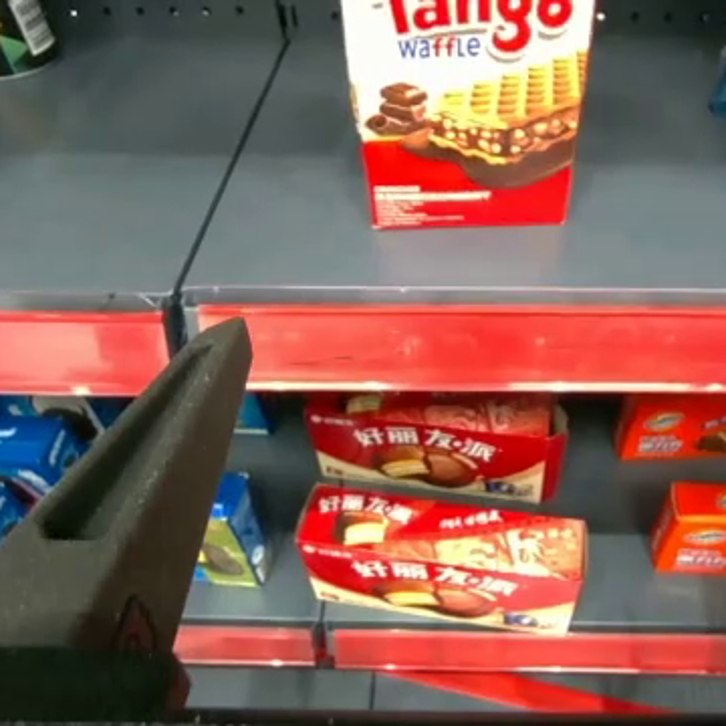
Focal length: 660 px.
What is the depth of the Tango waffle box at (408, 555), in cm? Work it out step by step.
True size ≈ 23.1 cm
Opposite edges: (298, 540), (581, 579)
Size in the image = √((581 − 298)² + (579 − 540)²) = 286 px
Depth = focal length × true size / size in the image = 660 × 23.1 / 286 = 53.3 cm
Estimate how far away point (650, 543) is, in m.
0.645
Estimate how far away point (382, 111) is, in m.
0.284
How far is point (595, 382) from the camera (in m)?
0.300
